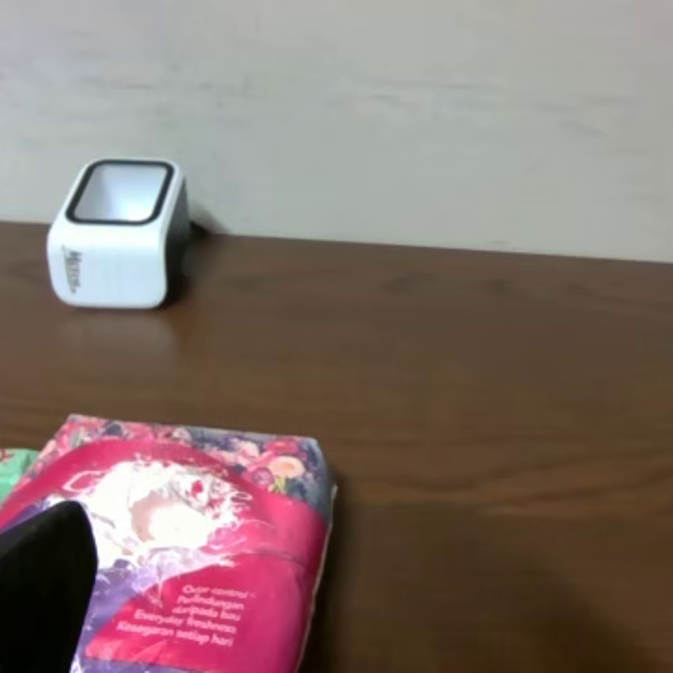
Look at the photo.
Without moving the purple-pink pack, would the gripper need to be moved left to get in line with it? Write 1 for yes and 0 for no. 1
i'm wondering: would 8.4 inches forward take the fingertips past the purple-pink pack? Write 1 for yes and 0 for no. 1
